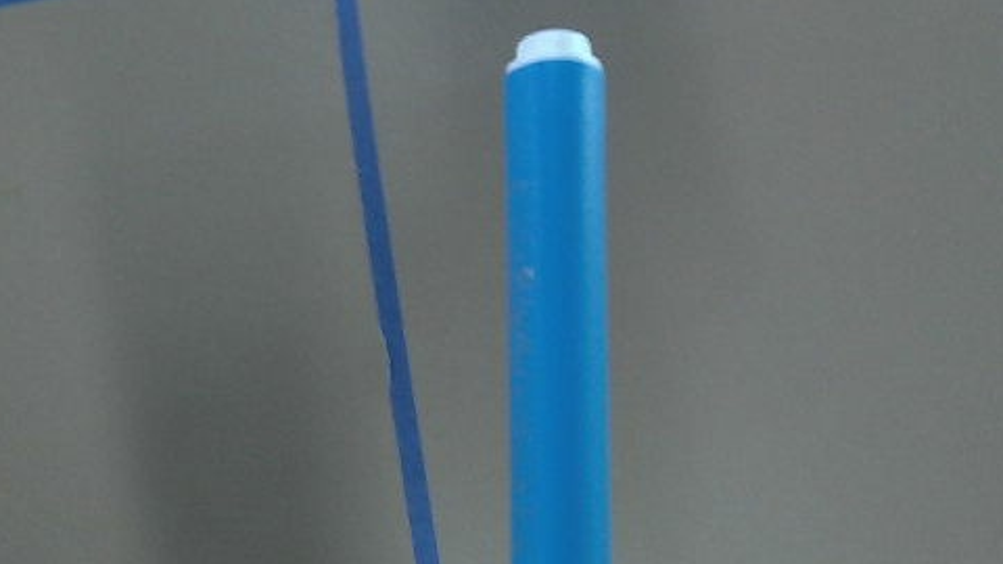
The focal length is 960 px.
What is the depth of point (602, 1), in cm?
41.7
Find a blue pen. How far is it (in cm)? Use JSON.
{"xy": [554, 76], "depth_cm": 14.0}
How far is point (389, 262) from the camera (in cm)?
41.2
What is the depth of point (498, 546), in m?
0.39
